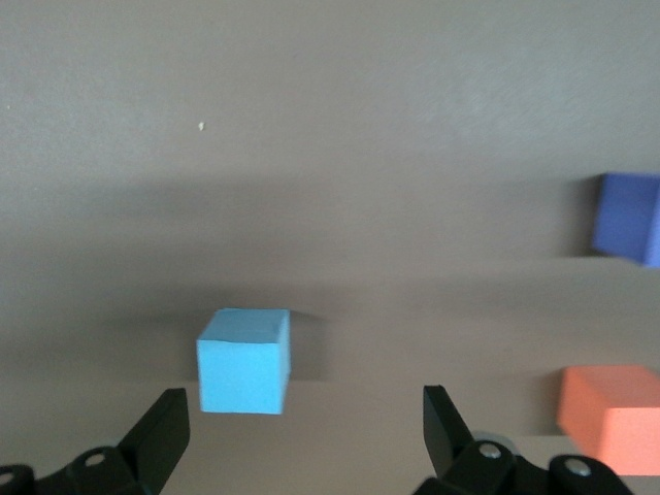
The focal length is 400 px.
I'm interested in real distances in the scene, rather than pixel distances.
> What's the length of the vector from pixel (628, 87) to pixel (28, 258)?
Around 0.488 meters.
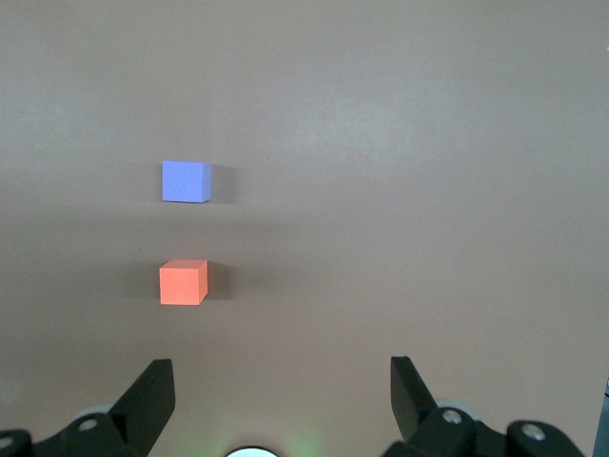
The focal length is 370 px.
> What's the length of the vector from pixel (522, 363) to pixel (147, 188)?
Around 0.752 meters.
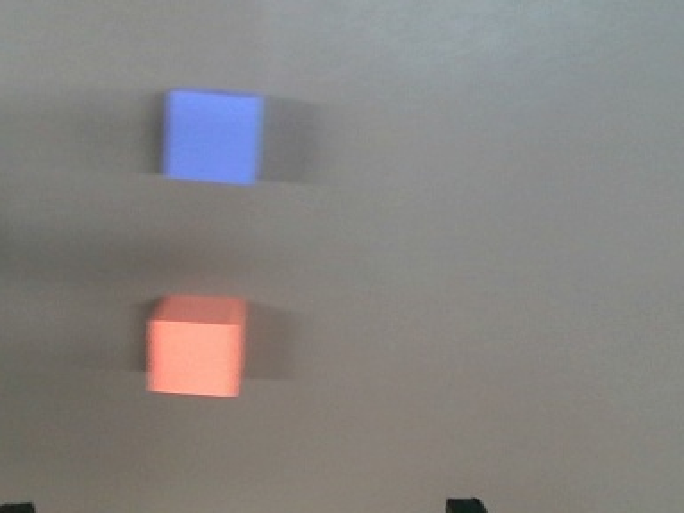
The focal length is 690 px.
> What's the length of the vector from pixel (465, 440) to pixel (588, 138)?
Around 0.275 meters.
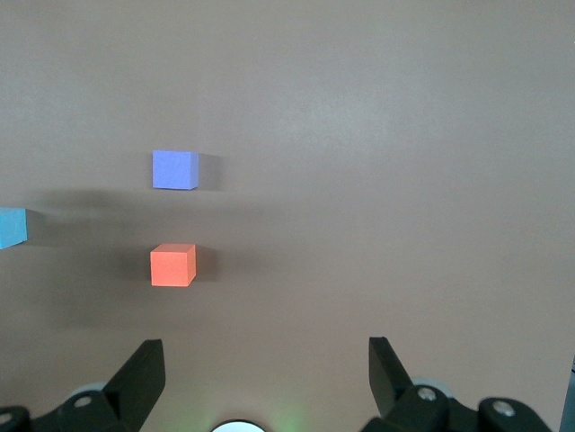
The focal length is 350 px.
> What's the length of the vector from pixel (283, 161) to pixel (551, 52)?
Around 0.498 meters.
